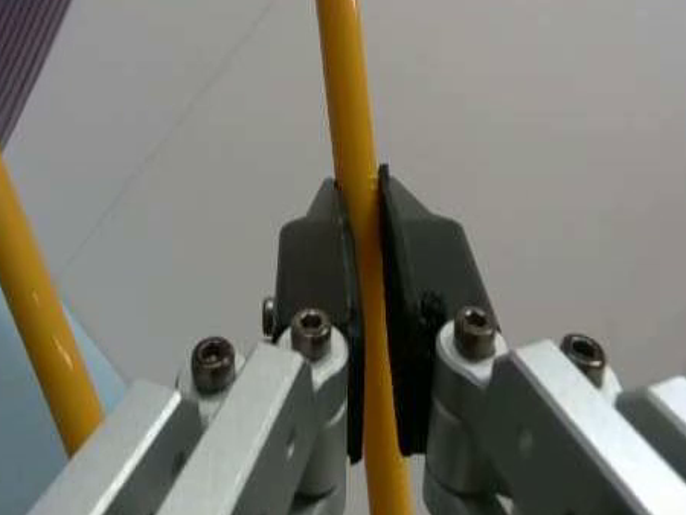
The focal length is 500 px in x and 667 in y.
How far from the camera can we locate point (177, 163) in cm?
62.5

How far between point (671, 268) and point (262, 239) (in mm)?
595

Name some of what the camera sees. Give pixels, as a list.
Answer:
- yellow hanger (349,154)

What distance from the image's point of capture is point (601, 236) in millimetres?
739

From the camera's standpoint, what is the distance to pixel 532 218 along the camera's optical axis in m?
0.731

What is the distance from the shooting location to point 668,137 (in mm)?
744

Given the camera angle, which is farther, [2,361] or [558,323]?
[558,323]

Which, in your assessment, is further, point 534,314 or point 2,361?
point 534,314

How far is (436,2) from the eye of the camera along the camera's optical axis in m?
0.707

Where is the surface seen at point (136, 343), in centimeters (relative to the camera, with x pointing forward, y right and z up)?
(59.4, -25.2, -7.9)

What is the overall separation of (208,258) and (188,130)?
5.11 inches

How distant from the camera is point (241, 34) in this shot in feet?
2.164

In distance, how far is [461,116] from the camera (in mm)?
719

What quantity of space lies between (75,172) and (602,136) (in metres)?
0.725

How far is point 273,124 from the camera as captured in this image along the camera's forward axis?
0.659m

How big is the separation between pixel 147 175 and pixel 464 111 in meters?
0.446

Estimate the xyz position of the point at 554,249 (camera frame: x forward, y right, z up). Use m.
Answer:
(0.734, 0.305, 0.010)
